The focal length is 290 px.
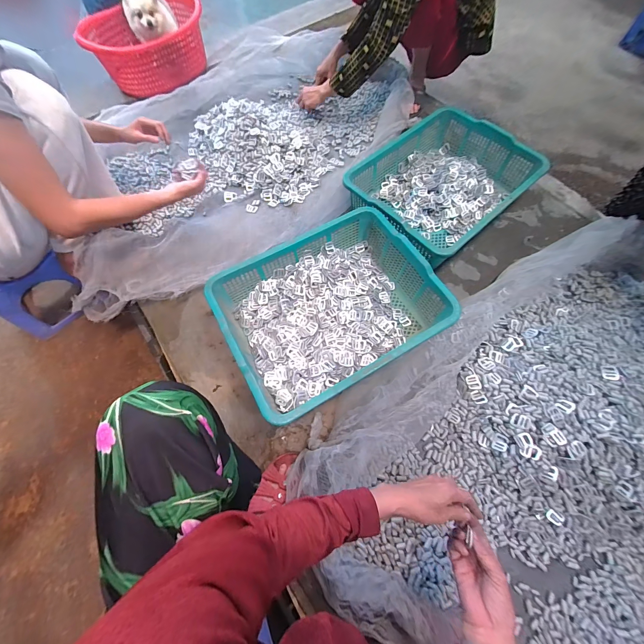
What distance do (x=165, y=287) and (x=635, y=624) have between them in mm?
1170

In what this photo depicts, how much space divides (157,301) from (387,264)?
0.635m

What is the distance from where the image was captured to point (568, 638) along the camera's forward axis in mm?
498

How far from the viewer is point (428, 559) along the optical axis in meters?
0.524

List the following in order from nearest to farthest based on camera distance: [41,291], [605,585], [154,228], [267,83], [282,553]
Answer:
[282,553]
[605,585]
[154,228]
[41,291]
[267,83]

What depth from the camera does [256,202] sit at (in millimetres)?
924

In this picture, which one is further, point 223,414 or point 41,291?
point 41,291

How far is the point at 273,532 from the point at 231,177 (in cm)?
100.4

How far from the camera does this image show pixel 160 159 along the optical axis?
40.51 inches

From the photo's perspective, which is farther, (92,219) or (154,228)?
(154,228)

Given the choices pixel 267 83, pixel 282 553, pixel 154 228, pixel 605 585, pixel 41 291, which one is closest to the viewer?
pixel 282 553

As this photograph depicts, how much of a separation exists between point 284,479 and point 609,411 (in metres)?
0.658

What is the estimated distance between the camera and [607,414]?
0.559 metres

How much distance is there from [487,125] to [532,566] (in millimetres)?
1094

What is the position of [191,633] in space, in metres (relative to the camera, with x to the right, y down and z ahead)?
(-0.060, 0.142, 0.130)

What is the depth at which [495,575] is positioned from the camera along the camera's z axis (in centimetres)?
38.8

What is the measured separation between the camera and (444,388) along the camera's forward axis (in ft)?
2.136

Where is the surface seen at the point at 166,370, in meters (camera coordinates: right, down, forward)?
(-0.383, 0.119, 0.702)

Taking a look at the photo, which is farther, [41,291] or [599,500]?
[41,291]

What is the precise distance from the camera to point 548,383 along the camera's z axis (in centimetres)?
60.0

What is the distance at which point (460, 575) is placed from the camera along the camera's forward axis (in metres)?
0.410

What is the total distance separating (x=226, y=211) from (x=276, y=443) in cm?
71.7

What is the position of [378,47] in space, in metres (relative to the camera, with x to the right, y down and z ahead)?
(0.164, -0.793, 0.823)
